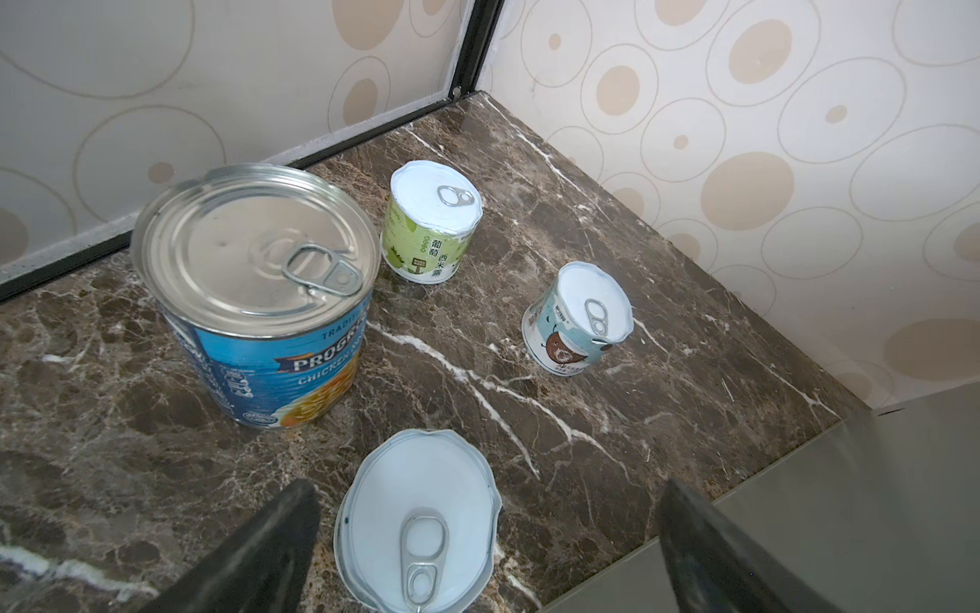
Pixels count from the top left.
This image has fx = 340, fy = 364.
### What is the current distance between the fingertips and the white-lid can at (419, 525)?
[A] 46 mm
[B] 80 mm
B

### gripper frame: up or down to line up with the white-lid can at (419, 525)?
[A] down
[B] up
A

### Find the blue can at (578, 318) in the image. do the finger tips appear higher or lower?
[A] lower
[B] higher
A

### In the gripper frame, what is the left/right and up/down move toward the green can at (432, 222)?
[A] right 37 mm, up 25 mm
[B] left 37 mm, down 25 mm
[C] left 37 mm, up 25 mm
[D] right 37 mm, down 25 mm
C

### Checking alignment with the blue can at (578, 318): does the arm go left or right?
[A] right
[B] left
A

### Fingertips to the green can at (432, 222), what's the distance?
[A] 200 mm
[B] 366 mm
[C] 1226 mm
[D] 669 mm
A

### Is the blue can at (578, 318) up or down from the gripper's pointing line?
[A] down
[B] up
A

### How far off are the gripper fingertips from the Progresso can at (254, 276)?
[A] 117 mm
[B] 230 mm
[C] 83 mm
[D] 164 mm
A

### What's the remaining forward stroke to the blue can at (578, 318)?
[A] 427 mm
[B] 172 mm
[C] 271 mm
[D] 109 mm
B

